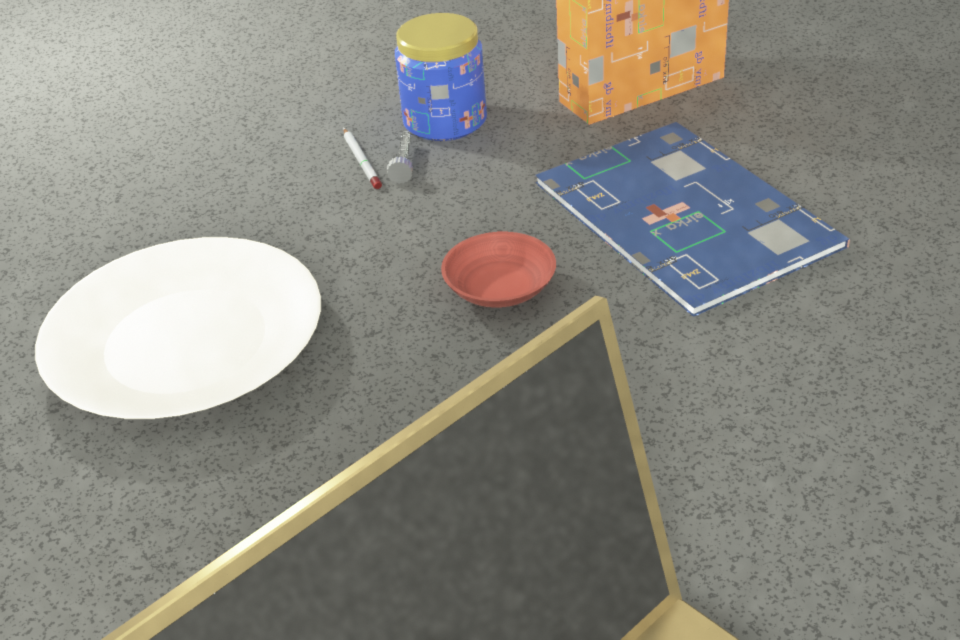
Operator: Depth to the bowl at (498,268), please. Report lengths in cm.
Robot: 102.3 cm
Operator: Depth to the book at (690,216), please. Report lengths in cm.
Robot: 105.4 cm
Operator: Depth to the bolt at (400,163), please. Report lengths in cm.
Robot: 112.8 cm
